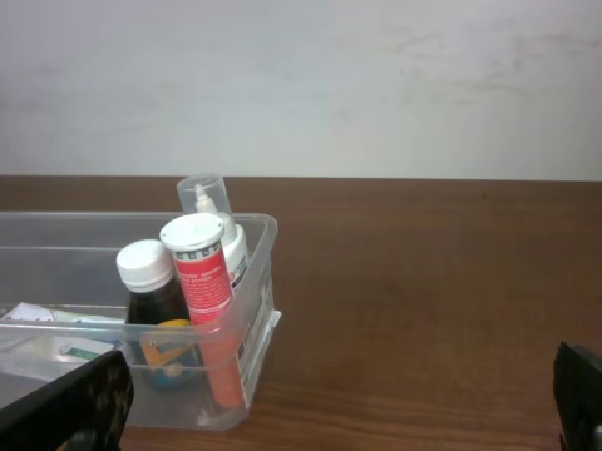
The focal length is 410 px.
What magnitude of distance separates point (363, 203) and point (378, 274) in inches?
6.54

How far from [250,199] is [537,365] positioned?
1.354 feet

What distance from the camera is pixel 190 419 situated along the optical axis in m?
0.271

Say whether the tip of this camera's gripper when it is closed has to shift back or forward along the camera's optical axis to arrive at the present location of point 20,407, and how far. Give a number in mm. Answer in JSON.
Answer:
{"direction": "back", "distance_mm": 28}

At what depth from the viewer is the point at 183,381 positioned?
0.248 meters

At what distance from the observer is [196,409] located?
26.3 centimetres

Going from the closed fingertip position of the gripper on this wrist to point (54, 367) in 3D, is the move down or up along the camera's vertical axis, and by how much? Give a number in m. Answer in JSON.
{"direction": "down", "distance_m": 0.055}

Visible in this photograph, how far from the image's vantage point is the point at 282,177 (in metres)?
0.658

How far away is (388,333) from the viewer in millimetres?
336

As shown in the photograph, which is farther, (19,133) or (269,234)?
(19,133)

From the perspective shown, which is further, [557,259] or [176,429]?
[557,259]

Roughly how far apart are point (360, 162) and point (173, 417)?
45.1 cm

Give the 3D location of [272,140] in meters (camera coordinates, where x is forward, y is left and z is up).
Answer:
(0.631, 0.042, 0.131)

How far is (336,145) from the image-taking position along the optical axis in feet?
2.022

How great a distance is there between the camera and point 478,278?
1.274 ft

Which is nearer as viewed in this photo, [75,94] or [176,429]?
[176,429]

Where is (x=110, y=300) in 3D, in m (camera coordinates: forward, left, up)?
(0.399, 0.180, -0.071)

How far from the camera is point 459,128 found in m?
0.571

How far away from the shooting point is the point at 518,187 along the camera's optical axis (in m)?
0.563

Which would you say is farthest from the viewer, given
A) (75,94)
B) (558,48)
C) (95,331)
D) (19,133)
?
(19,133)

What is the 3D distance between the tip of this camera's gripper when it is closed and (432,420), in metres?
0.211

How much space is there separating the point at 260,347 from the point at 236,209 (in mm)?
281

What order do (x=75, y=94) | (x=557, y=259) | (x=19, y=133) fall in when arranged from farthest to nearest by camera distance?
1. (x=19, y=133)
2. (x=75, y=94)
3. (x=557, y=259)

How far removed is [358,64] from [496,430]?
0.469 m

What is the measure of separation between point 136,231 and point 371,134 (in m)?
0.374

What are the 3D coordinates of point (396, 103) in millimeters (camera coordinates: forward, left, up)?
(570, -137, 174)

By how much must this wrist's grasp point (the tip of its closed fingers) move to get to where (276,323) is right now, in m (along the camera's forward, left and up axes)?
(0.253, 0.026, -0.049)
